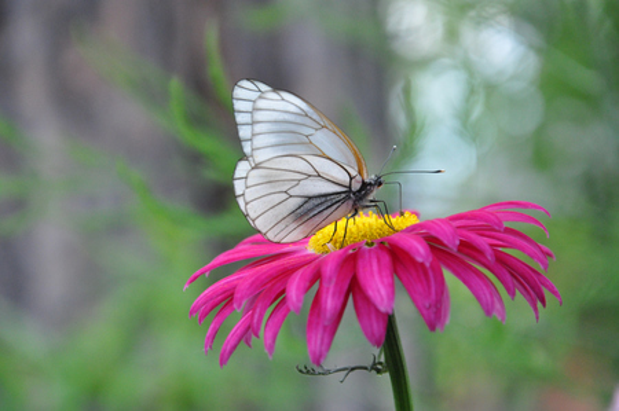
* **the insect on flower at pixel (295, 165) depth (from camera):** 14 centimetres
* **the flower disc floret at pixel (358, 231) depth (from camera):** 13 centimetres
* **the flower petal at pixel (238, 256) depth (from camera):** 13 centimetres
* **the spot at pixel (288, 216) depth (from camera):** 14 centimetres
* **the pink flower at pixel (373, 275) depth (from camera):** 10 centimetres
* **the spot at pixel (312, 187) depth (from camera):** 14 centimetres
